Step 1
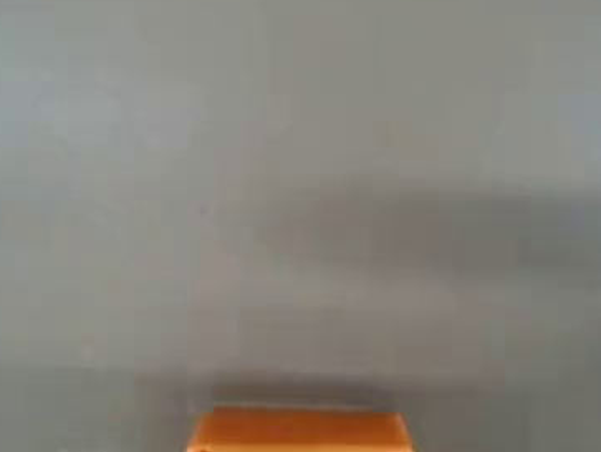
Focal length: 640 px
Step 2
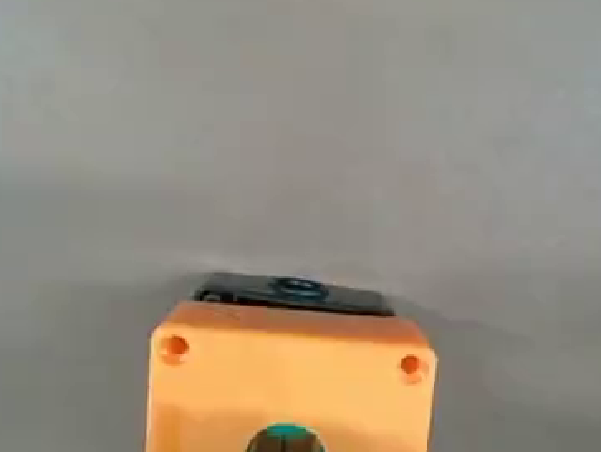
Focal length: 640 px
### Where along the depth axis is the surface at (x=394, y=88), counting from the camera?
0.241 m

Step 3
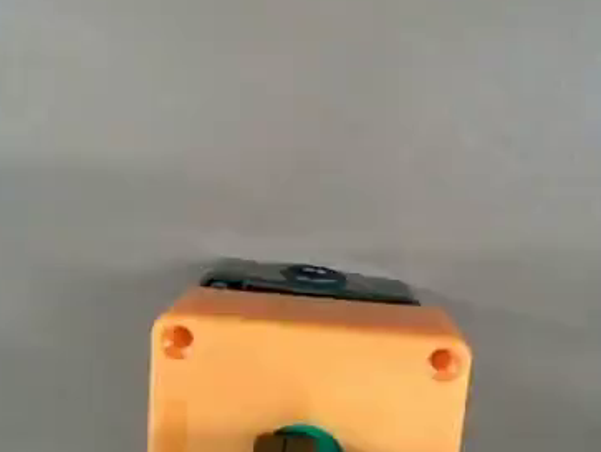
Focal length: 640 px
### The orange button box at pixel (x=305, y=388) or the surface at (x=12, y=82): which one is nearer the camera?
The orange button box at pixel (x=305, y=388)

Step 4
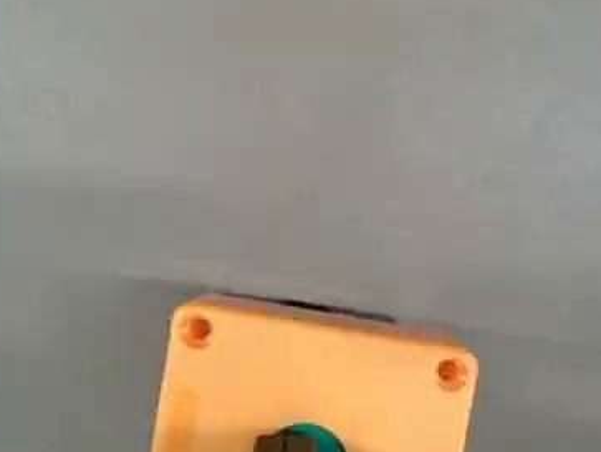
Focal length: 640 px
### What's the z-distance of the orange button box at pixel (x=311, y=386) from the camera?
0.156 m

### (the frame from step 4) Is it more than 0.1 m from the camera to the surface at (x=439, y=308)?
Yes

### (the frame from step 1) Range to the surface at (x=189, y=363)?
0.236 m

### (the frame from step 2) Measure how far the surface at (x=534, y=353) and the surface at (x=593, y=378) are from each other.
0.027 m

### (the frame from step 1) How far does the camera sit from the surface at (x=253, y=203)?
0.231 m

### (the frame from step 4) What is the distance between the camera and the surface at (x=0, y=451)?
0.237 m

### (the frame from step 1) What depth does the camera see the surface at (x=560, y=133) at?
0.229 m

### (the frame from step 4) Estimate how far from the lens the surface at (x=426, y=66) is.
0.225 m

